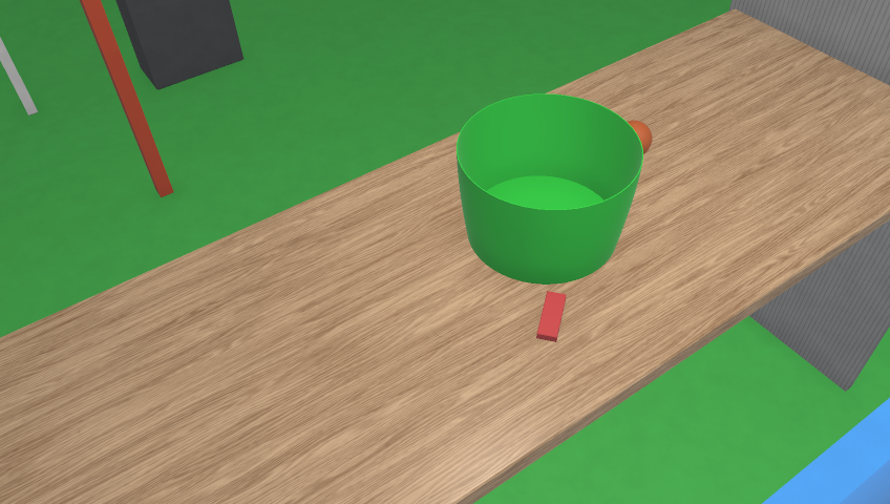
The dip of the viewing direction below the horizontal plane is 46°.
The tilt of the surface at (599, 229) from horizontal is 86°.
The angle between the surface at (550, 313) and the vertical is 90°.
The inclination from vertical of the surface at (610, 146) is 4°.
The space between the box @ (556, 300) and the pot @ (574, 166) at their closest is 18 mm.
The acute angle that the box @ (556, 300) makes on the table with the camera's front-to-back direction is 17°.
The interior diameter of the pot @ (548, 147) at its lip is 233 mm.
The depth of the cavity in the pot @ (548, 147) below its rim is 137 mm.
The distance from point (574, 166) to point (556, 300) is 243 mm.
